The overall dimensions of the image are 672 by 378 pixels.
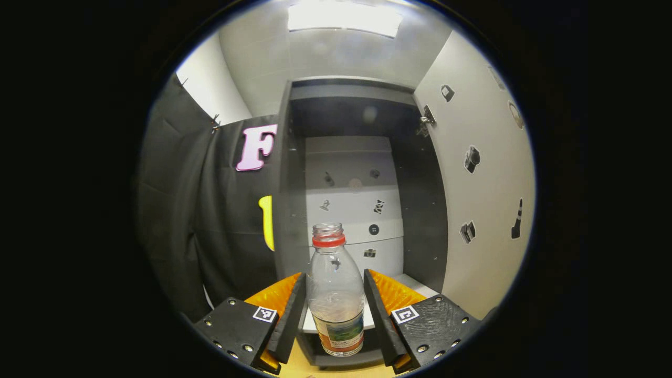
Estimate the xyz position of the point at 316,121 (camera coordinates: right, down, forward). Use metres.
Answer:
(-0.059, -0.256, 0.494)

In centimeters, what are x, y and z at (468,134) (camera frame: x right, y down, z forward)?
(27.5, -13.1, 24.1)

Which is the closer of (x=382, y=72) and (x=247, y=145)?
(x=247, y=145)

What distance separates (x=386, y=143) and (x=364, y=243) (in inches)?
18.65

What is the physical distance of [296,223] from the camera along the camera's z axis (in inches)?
15.56

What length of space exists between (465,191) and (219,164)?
128.7 cm

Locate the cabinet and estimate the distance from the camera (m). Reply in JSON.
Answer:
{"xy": [361, 210], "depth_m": 0.598}

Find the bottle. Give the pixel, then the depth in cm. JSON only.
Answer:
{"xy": [334, 297], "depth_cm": 11.1}

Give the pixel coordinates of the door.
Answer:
[483,199]

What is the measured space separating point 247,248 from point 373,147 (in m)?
0.827

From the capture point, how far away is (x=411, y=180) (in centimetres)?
51.6

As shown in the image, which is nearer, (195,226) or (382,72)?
(195,226)

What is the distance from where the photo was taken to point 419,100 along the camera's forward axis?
14.88 inches

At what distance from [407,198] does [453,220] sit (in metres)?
0.250

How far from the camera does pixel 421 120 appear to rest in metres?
0.382

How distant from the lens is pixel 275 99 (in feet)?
8.059

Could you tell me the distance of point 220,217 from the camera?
79.2cm

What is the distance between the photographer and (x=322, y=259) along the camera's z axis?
12.5 cm

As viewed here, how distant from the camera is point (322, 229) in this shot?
5.10 inches

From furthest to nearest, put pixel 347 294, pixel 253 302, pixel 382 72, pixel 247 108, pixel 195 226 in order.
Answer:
1. pixel 247 108
2. pixel 382 72
3. pixel 195 226
4. pixel 347 294
5. pixel 253 302
